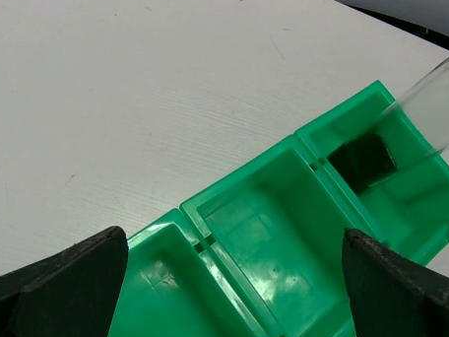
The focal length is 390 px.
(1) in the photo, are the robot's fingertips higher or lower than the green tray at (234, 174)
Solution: lower
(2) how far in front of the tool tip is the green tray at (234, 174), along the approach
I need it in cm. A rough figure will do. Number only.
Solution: 12
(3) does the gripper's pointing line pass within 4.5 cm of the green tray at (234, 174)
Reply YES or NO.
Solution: NO
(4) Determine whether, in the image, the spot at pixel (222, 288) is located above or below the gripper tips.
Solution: below
